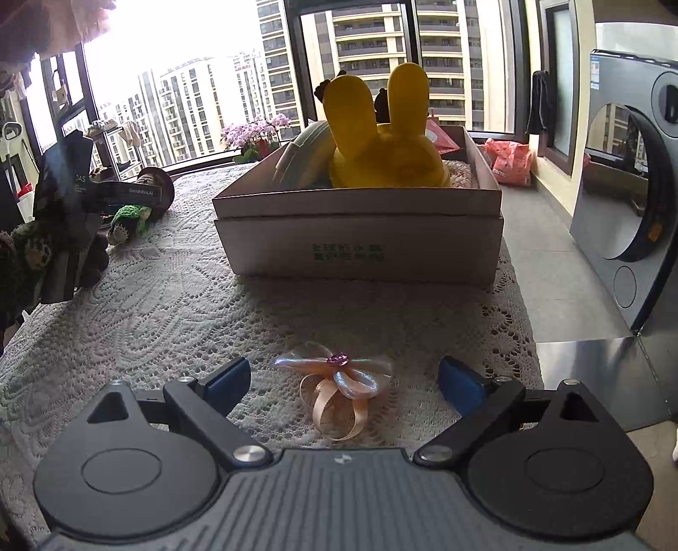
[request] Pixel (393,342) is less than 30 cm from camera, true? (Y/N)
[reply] Y
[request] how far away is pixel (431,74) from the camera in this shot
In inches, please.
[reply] 59.9 in
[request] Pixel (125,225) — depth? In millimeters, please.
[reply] 337 mm
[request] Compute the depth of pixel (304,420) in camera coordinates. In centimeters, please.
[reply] 14.5 cm
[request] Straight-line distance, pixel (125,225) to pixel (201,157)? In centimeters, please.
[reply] 212.2 cm
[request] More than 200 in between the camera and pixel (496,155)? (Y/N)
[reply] N
